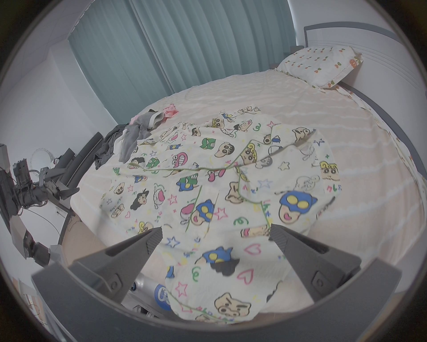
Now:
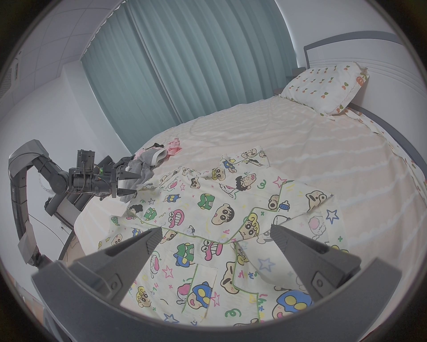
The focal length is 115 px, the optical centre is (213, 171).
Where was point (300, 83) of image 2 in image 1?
[296, 59]
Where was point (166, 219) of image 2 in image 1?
[170, 163]
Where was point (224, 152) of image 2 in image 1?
[222, 108]
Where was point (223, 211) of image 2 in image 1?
[225, 146]
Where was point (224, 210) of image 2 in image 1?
[225, 145]
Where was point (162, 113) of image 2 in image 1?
[155, 84]
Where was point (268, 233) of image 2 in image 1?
[264, 161]
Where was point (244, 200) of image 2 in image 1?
[243, 136]
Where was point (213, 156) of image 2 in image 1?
[211, 114]
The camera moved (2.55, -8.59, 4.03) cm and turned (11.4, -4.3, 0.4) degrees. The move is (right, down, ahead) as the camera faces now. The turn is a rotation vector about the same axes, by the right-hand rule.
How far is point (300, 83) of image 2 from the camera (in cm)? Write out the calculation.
Match in image 1: (296, 59)
Lens distortion: too large to triangulate
Depth ≈ 57.3 cm
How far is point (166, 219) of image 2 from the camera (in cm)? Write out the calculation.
Match in image 1: (170, 163)
Lens distortion: too large to triangulate
Depth ≈ 27.0 cm
